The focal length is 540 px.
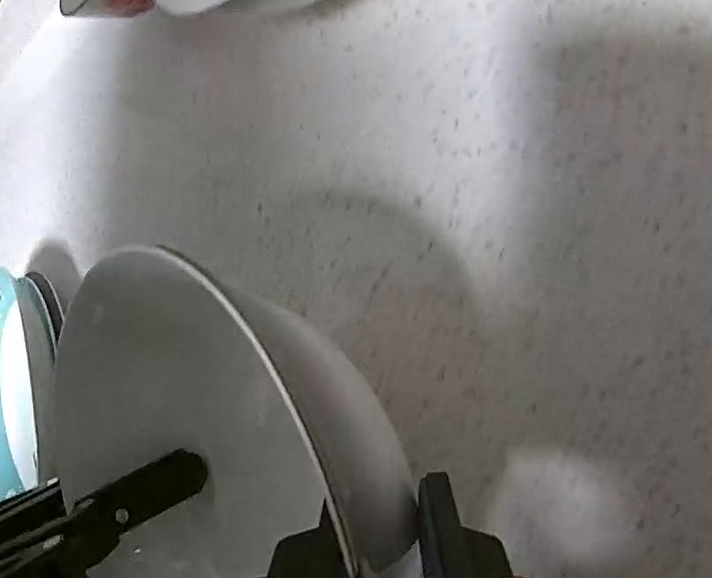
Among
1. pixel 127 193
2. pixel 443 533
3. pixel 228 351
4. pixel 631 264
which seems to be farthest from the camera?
pixel 127 193

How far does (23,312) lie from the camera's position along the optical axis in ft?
0.954

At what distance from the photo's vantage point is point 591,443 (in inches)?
5.20

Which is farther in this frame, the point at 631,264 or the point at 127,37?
the point at 127,37

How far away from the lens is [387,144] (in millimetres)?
181

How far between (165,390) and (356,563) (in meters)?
0.119

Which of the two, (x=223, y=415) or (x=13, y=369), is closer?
(x=223, y=415)

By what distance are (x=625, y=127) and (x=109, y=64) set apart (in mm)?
312

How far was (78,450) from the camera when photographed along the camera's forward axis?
17.7 centimetres

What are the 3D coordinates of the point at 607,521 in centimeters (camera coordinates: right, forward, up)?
(6.9, 12.7, -6.3)

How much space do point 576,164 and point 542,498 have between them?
0.096 metres

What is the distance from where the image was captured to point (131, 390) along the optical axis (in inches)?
7.13

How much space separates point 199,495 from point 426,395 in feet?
0.310

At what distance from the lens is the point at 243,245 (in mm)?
223

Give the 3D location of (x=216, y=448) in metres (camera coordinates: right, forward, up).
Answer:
(-0.050, 0.183, -0.056)

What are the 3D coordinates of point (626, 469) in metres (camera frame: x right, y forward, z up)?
(0.072, 0.125, -0.047)

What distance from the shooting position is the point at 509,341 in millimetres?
149

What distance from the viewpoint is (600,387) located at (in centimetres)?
13.2

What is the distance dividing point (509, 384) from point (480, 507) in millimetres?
39

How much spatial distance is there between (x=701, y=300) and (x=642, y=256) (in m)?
0.020

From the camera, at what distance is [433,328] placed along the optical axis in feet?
0.540

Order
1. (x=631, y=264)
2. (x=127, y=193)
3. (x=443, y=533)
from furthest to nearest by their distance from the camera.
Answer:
(x=127, y=193) > (x=631, y=264) > (x=443, y=533)
